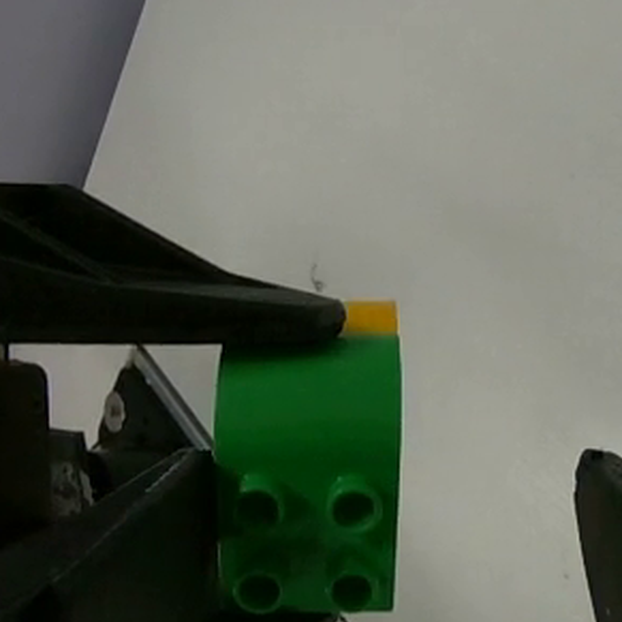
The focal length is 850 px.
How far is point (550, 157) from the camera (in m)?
0.381
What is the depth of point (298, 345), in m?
0.150
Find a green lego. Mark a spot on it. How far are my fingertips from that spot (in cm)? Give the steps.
Where the fingertips would meet: at (392, 467), depth ≈ 14.9 cm
Green lego: at (306, 417), depth ≈ 14.2 cm
Forward = object depth - fingertip depth = 14.2 - 14.9 = -0.7 cm
Right of the fingertips ≈ -1.4 cm
Down from the fingertips ≈ -0.9 cm
Distance = √(forward² + right² + down²) = √((-0.7)² + (-1.4)² + (-0.9)²) = 1.8 cm
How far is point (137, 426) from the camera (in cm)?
60.9
